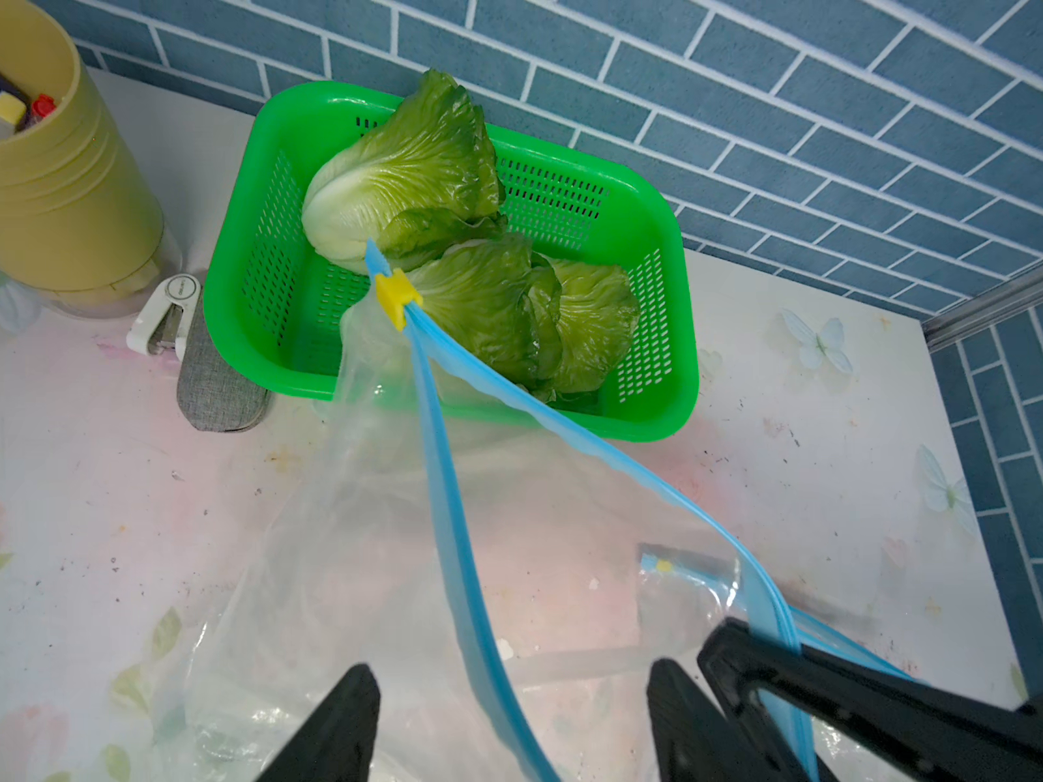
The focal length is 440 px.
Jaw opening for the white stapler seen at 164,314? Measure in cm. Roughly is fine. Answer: Around 4 cm
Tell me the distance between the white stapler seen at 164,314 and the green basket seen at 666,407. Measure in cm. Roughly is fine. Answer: Around 41 cm
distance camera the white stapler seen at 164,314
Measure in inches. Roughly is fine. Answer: Around 14 in
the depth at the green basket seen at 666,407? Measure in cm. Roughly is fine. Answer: Around 37 cm
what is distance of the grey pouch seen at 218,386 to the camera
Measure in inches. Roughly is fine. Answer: Around 13 in
